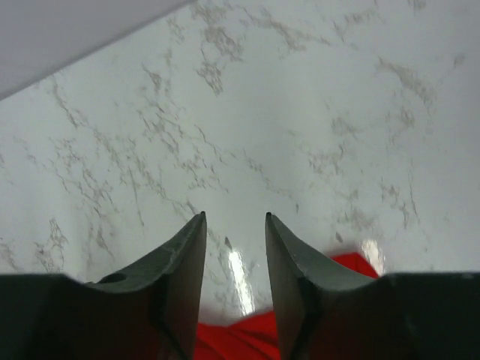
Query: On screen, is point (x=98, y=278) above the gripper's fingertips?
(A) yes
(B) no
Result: (B) no
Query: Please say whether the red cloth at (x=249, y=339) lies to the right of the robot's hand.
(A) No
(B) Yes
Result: (B) Yes
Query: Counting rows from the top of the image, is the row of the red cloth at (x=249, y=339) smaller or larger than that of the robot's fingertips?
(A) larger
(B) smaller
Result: (A) larger
